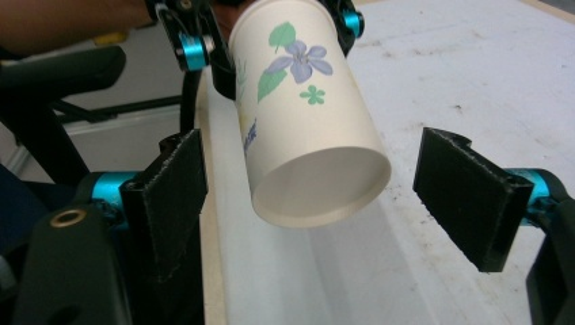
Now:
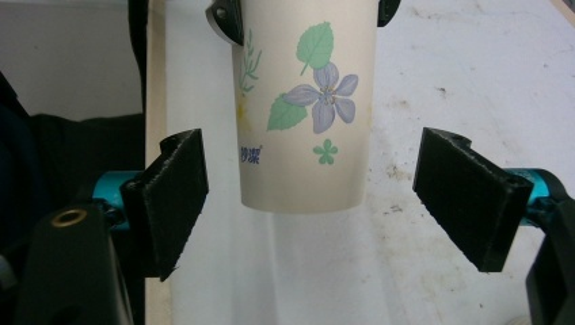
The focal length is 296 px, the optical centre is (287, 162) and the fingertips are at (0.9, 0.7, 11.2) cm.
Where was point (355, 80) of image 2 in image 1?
[329, 66]
